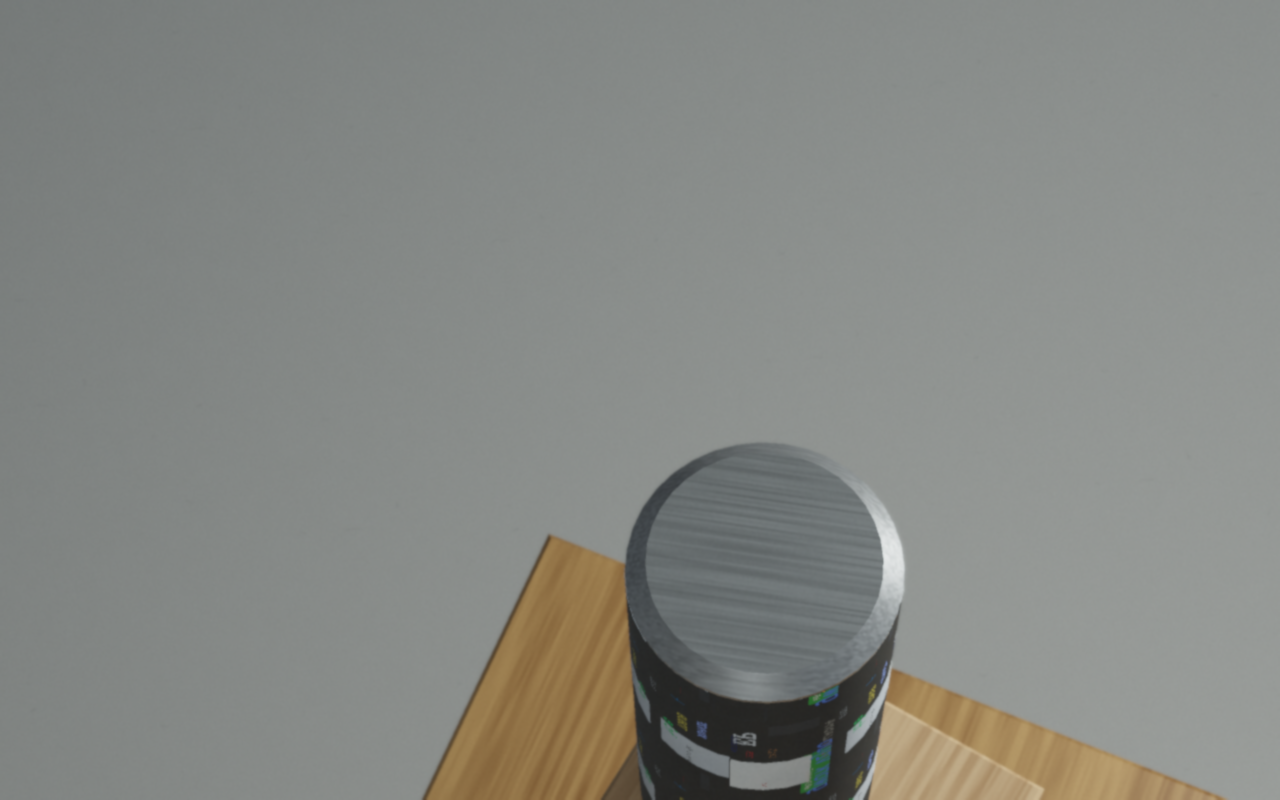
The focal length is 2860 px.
[request] I want to know how far the can at 761,627 is from the camera.
[reply] Roughly 53.4 centimeters.
[request] How much distance lies between pixel 813,454 and the can at 761,627, point to point?
[reply] Roughly 3.8 centimeters.
[request] how far away is pixel 997,798 from the camera in this shot
[reply] Roughly 65.8 centimeters.
[request] Find the distance between pixel 790,497 and the camera.
[reply] Roughly 54.5 centimeters.
[request] camera to pixel 1237,730 distance pls
[reply] Roughly 158.6 centimeters.
[request] Need depth of pixel 5,278 from the camera.
[reply] Roughly 172.6 centimeters.
[request] What's the distance between pixel 790,497 and pixel 845,793?
[reply] Roughly 9.0 centimeters.
[request] Give me the range from the camera to pixel 387,339.
[reply] Roughly 170.2 centimeters.
